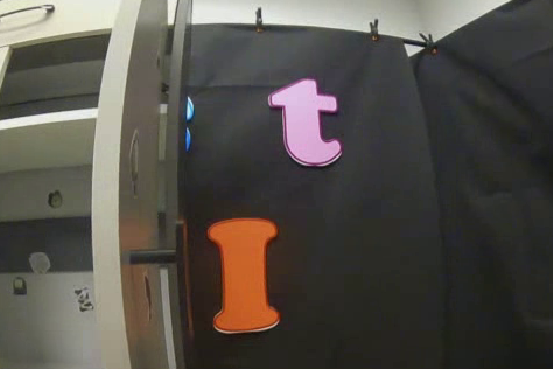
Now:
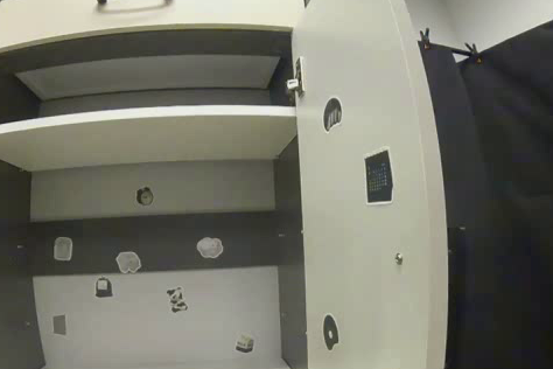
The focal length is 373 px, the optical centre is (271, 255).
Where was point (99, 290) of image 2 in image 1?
[16, 288]
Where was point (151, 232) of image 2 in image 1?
[61, 234]
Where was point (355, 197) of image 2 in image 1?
hidden
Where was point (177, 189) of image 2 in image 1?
[83, 192]
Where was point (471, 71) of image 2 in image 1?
[426, 63]
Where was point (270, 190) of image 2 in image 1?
[163, 192]
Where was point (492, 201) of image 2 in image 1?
[445, 200]
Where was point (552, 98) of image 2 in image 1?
[509, 86]
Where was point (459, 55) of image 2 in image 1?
[412, 46]
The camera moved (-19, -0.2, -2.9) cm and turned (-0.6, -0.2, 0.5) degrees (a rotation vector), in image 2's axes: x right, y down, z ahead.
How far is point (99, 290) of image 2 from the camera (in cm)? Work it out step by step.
In image 1: (16, 288)
Lens distortion: too large to triangulate
Estimated depth ≈ 66.9 cm
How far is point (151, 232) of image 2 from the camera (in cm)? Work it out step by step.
In image 1: (61, 234)
Lens distortion: too large to triangulate
Estimated depth ≈ 69.1 cm
